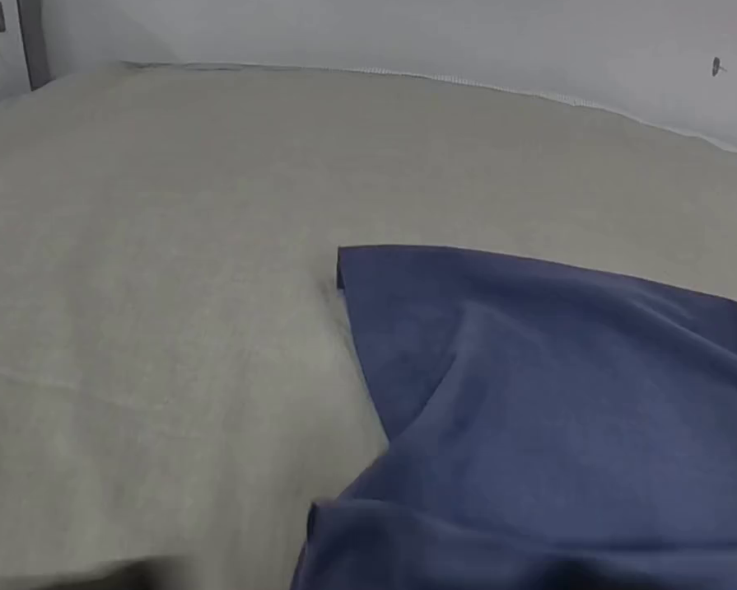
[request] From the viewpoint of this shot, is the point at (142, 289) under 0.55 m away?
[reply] Yes.
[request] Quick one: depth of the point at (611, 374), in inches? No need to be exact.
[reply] I'd say 8 in.
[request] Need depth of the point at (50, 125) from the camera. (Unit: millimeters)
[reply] It's roughly 528 mm from the lens.
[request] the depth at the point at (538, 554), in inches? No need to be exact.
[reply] The point at (538, 554) sits about 6 in away.
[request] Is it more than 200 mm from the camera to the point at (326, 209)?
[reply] Yes.
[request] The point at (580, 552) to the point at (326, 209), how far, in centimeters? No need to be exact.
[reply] I'd say 27 cm.
